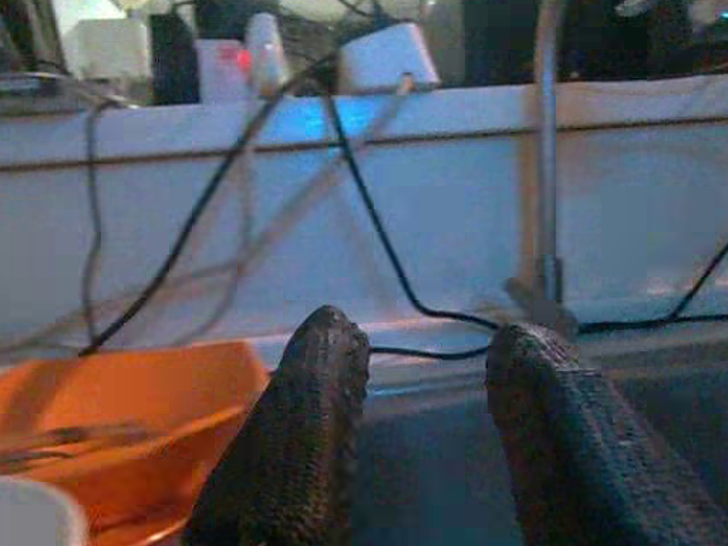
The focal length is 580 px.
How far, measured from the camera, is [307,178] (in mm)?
496

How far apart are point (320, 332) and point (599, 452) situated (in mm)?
46

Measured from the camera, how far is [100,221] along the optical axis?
47.5 cm

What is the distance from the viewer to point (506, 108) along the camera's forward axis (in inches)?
19.31

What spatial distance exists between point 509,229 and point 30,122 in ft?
1.311

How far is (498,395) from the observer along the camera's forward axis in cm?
9.4

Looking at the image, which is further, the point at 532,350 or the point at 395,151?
the point at 395,151

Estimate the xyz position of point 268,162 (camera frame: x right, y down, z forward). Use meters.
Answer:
(-0.079, -0.090, 0.487)

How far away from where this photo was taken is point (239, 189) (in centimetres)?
48.6

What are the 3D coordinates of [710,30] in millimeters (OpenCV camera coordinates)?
(175, -122, 293)

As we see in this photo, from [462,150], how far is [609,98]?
0.435 feet

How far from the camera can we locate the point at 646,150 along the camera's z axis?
1.715ft

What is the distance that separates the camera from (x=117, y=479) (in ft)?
0.850

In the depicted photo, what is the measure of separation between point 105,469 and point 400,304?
1.035ft

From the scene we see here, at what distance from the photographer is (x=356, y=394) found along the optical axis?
0.279 feet

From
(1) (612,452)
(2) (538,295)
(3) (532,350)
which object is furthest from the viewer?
(2) (538,295)

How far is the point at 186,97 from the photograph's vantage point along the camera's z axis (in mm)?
528

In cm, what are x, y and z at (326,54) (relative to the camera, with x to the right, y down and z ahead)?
(-3.1, -18.2, 49.7)

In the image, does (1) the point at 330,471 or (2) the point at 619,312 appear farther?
(2) the point at 619,312

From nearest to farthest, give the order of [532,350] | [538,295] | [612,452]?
[612,452] < [532,350] < [538,295]

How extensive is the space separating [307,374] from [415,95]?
435 mm

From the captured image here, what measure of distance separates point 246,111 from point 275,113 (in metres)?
0.022

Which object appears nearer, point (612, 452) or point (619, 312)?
point (612, 452)
